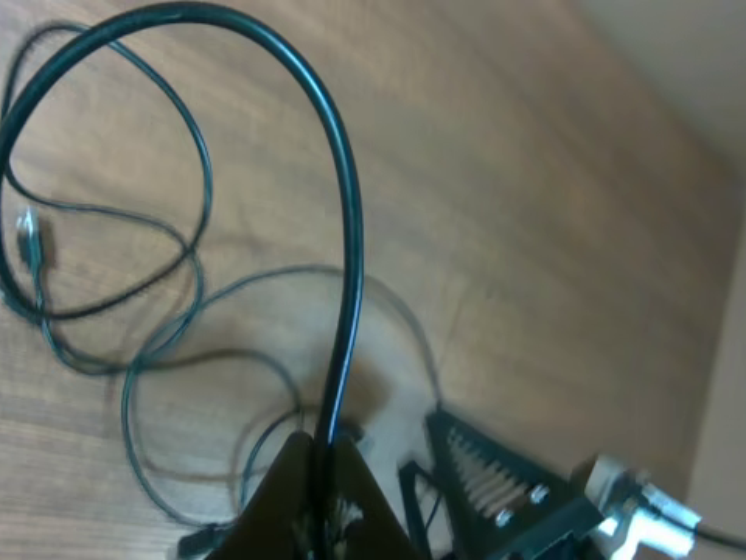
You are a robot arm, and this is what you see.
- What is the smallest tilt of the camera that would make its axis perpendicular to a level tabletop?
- 35°
